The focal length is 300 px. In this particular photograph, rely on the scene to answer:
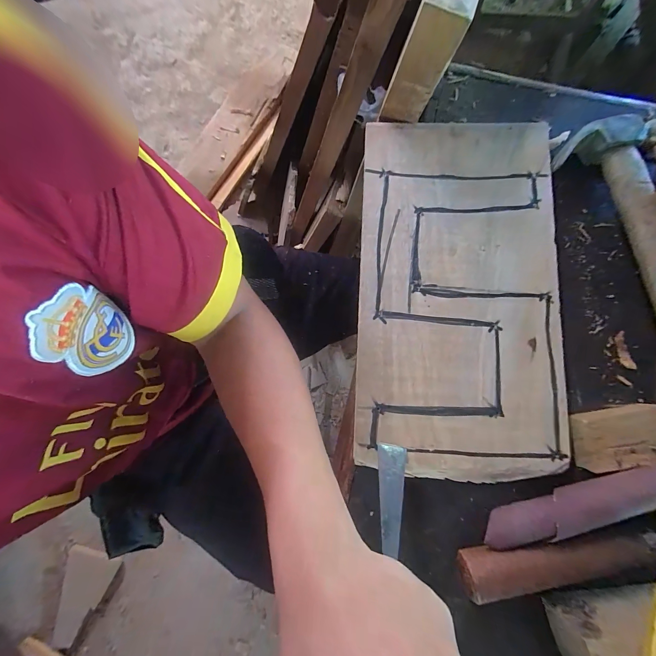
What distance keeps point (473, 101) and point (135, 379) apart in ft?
1.44

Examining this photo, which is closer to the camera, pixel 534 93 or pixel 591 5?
pixel 534 93

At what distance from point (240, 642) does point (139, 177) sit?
3.981ft

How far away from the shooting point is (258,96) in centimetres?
113.2

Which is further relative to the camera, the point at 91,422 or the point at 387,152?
the point at 387,152

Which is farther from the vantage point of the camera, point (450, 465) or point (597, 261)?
point (597, 261)

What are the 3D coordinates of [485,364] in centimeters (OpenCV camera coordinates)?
(13.7, 3.2, 26.0)

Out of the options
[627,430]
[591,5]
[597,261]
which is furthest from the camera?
[591,5]

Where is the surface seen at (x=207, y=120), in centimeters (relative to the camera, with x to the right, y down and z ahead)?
(-43.6, -74.9, 108.1)

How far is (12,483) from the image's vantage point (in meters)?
0.20

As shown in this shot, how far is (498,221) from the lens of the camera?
282mm

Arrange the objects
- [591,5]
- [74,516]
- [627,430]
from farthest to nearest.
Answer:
[591,5], [74,516], [627,430]

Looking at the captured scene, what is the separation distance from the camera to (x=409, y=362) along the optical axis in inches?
10.38

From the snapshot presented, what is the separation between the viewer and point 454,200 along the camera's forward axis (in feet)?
0.94

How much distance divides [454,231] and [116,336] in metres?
0.29

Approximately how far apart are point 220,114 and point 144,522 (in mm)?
1226

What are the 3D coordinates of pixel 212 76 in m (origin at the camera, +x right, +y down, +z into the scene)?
(-0.442, -0.959, 1.140)

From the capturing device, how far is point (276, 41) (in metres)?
1.18

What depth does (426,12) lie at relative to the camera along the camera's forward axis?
0.716 ft

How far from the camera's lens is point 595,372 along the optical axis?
272 millimetres

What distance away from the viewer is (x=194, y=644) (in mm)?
866

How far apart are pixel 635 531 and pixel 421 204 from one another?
0.32 m

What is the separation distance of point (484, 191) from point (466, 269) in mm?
81
